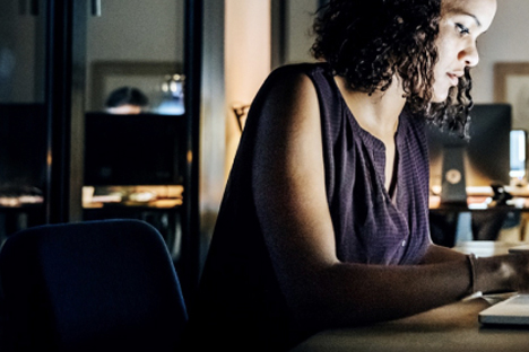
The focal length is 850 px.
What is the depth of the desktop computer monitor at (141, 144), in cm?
327.1
